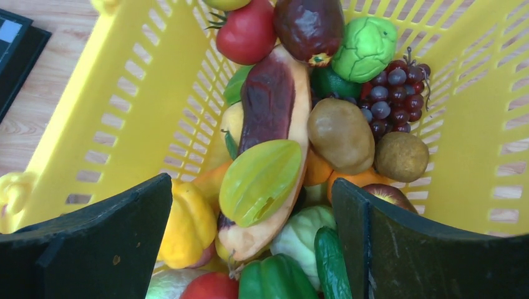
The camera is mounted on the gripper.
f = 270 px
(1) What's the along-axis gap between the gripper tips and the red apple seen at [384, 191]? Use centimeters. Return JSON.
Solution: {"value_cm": 4.8}
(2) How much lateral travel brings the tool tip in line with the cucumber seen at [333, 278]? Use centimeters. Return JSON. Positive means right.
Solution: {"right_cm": 6.9}
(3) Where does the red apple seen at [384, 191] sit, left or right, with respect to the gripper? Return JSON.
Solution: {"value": "right"}
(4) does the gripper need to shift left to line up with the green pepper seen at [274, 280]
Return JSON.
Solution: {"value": false}
